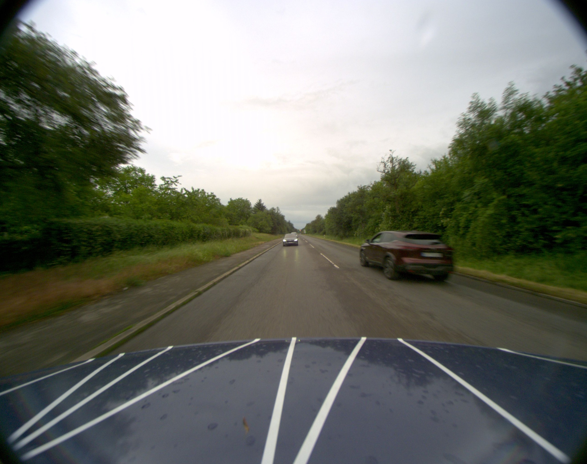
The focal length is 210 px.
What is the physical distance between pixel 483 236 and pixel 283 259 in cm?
1011

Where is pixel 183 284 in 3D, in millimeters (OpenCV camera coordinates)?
(-3606, 1624, 6699)

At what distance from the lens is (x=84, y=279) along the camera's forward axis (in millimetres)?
5940

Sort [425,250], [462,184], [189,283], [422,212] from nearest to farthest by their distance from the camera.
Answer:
[425,250]
[189,283]
[462,184]
[422,212]

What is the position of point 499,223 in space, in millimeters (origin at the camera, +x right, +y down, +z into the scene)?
(9529, -511, 9593)

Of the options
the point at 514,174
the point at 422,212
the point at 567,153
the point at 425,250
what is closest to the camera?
the point at 425,250

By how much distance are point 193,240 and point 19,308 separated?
13138 mm

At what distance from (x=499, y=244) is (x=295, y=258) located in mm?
9842

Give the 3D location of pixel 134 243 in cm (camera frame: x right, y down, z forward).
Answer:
(-800, 46, 1028)

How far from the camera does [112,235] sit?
895 cm

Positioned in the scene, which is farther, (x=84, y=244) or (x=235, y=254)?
(x=235, y=254)

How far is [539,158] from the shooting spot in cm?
904

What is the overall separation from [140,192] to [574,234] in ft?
75.9

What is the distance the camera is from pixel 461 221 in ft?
39.7

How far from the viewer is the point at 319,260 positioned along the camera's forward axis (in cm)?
1150

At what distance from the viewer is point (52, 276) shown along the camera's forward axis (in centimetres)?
626

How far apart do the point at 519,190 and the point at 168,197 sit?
24.0m

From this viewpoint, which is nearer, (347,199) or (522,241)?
(522,241)

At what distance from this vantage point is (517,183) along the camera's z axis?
11201mm

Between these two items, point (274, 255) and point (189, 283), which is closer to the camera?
point (189, 283)

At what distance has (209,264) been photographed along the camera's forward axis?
419 inches

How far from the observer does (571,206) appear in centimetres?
770

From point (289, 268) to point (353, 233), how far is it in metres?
28.4
